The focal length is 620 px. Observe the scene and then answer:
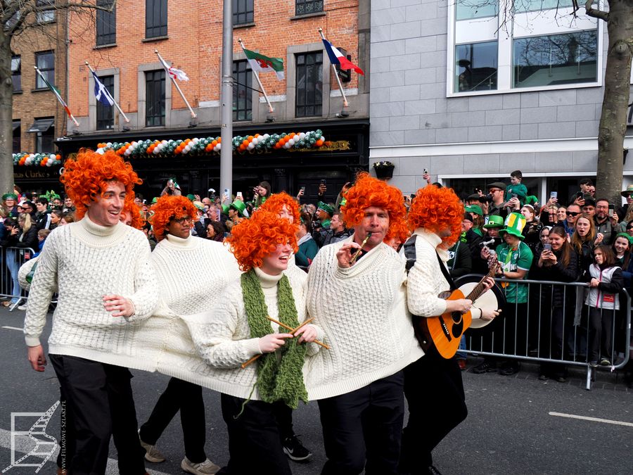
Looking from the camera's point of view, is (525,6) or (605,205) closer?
(605,205)

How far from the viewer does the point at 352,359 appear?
3.37 meters

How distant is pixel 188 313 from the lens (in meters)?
4.30

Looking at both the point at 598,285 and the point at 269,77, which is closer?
the point at 598,285

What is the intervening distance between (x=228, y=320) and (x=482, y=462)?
2.45 m

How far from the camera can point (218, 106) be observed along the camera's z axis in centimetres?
1978

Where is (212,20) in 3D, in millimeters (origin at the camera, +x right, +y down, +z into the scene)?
(-3312, -6870, 19781)

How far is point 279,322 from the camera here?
316 centimetres

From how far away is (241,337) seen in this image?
3.21 metres

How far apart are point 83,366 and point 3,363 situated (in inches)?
172

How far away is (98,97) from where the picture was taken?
789 inches

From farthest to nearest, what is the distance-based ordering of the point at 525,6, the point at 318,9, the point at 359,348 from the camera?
the point at 318,9 > the point at 525,6 > the point at 359,348

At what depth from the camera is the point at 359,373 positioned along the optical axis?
11.0 feet

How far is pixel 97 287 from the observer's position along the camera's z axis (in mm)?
3600

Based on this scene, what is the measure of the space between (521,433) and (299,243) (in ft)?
13.7

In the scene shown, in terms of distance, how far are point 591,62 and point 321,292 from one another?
13520 millimetres

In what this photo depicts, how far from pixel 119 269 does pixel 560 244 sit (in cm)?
536

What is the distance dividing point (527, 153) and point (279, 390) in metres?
13.4

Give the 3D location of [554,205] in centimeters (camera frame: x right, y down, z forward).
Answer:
(360, -48, 943)

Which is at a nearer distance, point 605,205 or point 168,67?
point 605,205

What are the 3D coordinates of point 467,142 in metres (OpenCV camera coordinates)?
(3.81, -2.40, 15.74)

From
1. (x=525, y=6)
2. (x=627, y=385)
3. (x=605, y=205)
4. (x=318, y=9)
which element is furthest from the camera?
(x=318, y=9)

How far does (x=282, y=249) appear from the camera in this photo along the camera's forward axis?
10.4ft
